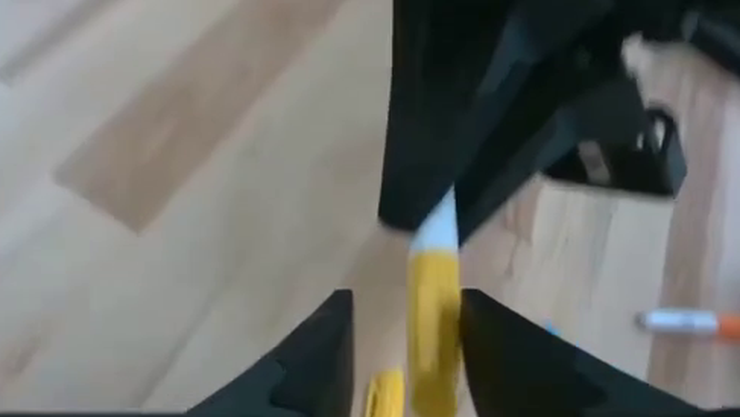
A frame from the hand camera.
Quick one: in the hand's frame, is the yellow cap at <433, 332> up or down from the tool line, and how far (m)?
Down 0.003 m

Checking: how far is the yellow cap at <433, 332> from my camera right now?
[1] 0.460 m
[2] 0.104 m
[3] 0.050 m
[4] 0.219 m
[2] 0.104 m

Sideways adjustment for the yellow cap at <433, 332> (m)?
Right 0.005 m

